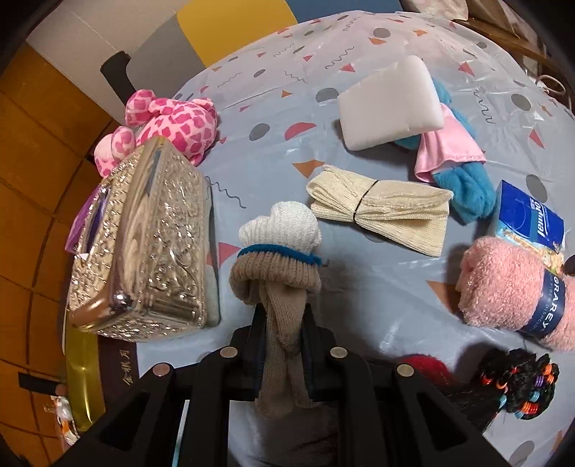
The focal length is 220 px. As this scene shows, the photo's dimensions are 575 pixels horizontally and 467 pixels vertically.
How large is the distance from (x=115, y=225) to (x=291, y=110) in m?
0.238

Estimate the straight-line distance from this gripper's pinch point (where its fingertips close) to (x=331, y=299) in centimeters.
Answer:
3.4

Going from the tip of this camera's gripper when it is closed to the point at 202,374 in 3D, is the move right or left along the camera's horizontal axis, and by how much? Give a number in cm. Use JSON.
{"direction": "left", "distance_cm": 2.8}

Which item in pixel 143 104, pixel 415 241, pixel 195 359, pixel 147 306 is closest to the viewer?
pixel 147 306

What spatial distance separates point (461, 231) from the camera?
11.7cm

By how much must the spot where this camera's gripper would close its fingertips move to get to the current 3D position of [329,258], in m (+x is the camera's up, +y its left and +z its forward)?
(0.031, -0.032, 0.024)

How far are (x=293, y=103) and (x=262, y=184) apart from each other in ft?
0.455

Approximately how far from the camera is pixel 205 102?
0.836 ft

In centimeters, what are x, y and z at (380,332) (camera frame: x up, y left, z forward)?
(-5.0, -6.1, 12.0)

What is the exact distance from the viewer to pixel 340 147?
7.29 inches

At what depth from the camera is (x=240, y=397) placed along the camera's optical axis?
63 mm

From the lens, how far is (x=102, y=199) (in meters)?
0.145

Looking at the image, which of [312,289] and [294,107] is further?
[294,107]

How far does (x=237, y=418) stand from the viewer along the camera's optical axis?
0.129 metres

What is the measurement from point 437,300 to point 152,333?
201mm

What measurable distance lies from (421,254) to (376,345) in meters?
0.067

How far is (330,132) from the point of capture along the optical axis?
0.197 m

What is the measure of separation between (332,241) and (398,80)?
5.10 inches

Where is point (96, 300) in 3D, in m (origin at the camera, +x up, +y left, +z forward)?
(-0.030, 0.111, 0.095)

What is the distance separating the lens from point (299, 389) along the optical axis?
0.096m

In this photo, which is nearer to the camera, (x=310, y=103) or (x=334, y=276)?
(x=334, y=276)

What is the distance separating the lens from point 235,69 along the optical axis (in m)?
0.392

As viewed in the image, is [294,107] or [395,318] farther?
[294,107]

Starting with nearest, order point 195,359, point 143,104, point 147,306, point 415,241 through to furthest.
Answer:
point 147,306
point 415,241
point 195,359
point 143,104

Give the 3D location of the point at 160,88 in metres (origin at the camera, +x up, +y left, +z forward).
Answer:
(0.675, 0.507, 0.624)

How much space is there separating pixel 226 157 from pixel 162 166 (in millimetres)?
112

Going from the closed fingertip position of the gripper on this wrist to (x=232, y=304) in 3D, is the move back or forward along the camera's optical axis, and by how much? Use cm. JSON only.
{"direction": "forward", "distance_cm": 4.2}
